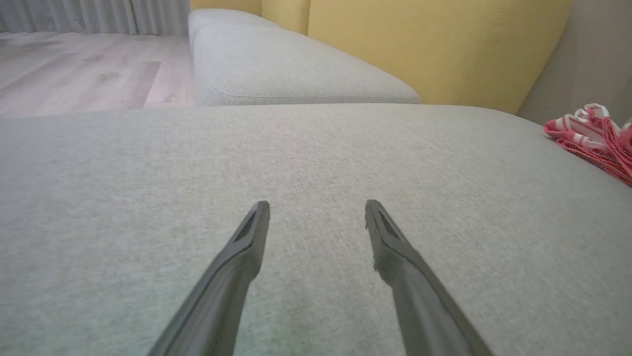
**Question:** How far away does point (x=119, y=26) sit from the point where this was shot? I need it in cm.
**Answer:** 255.0

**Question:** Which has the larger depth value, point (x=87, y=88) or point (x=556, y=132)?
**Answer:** point (x=87, y=88)

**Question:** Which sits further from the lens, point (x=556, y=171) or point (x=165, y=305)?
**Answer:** point (x=556, y=171)

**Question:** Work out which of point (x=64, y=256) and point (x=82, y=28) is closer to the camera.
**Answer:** point (x=64, y=256)

